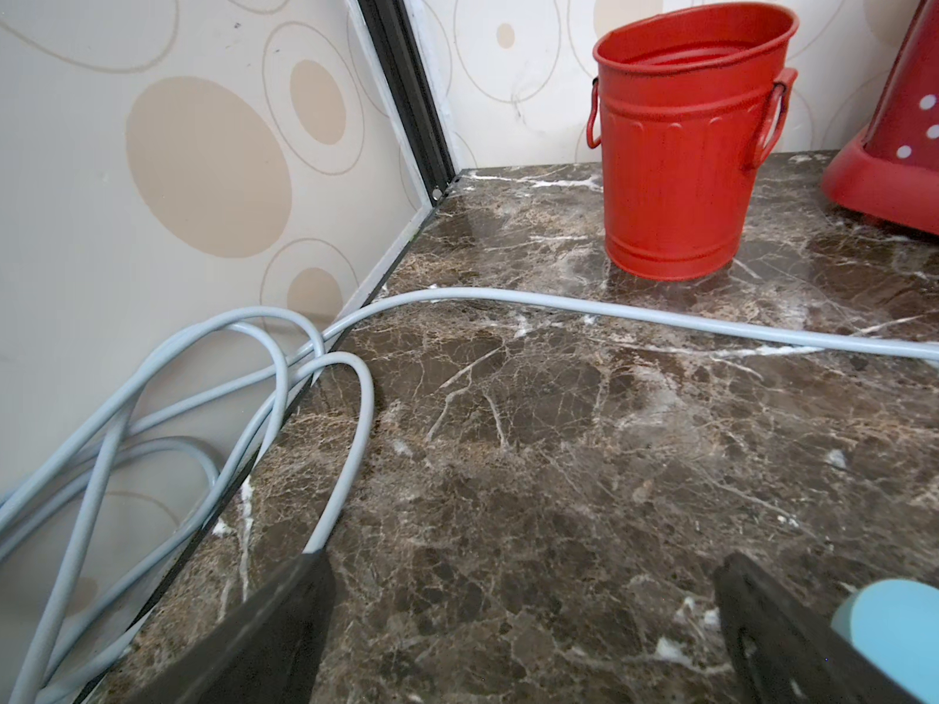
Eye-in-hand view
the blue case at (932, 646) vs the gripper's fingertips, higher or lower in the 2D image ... Lower
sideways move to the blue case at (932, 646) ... 0.119 m right
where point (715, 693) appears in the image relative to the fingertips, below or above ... Below
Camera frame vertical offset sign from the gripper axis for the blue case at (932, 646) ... Down
